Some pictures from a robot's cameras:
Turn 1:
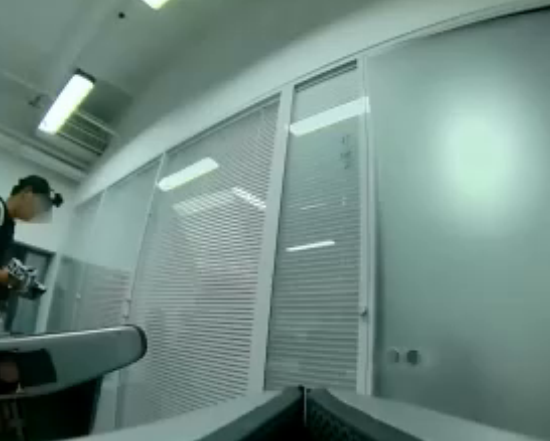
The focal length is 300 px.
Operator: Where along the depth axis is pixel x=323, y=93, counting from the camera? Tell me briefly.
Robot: Approximately 1386 mm.
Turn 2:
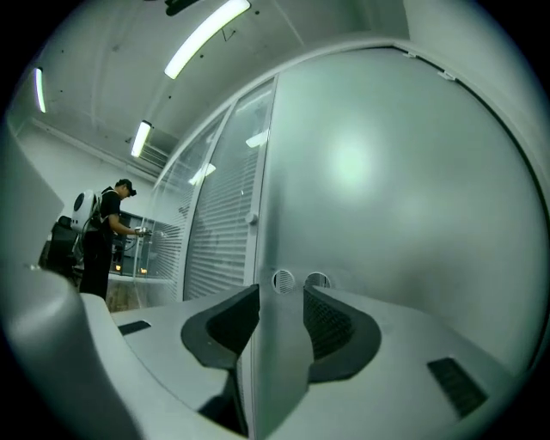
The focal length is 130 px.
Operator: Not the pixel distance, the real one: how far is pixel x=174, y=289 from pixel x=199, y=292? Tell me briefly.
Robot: They're about 307 mm apart.
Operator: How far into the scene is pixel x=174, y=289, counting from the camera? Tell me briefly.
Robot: Somewhere near 537 mm.
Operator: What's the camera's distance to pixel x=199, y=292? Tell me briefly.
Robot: 405 mm.
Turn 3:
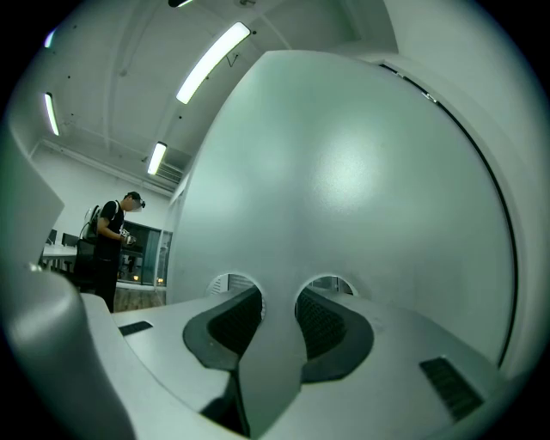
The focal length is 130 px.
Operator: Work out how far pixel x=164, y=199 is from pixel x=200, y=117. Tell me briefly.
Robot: About 2741 mm.
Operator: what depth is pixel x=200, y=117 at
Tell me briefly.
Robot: 2009 mm.
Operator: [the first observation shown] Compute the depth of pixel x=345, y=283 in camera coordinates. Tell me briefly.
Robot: It's roughly 991 mm from the lens.
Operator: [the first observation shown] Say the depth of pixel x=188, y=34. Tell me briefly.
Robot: 2703 mm from the camera.
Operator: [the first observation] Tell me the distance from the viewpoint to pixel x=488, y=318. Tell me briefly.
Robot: I'd estimate 676 mm.
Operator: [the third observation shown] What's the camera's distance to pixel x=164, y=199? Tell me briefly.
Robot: Estimated at 3294 mm.
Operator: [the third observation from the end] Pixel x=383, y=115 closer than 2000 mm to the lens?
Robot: yep
